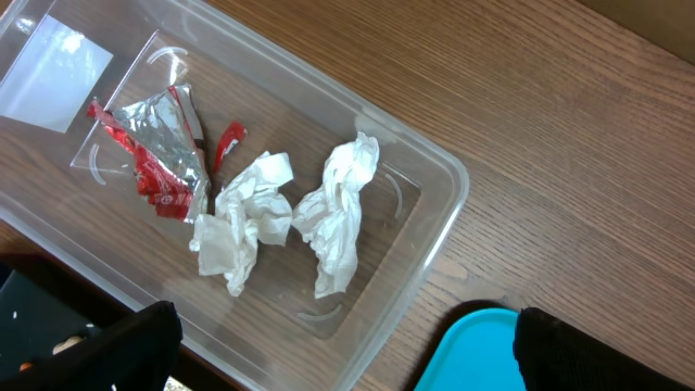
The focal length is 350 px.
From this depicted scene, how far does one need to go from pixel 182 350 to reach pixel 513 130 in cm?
35.3

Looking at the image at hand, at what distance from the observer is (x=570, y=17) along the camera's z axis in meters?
0.310

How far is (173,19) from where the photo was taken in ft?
0.982

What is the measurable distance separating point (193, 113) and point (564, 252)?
0.348 m

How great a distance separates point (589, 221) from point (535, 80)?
0.428ft

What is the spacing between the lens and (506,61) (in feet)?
1.023

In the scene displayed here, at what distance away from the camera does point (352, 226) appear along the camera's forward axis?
0.279m

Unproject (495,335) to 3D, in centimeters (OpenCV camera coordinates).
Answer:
(12.5, 11.8, 29.9)

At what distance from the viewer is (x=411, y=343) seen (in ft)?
1.002

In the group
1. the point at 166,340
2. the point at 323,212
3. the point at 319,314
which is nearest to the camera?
the point at 166,340

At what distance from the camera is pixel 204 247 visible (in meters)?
0.275

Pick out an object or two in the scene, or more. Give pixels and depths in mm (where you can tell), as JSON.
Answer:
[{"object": "clear plastic tub", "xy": [436, 163]}, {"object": "foil wrapper", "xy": [163, 152], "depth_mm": 299}]

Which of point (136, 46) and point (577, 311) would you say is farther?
point (136, 46)

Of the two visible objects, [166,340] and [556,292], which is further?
[556,292]

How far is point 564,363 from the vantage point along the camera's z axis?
0.075m

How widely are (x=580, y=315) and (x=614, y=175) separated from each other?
124mm

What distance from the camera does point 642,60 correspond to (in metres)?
0.305

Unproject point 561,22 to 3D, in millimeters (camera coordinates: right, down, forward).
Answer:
(189, -155, 310)
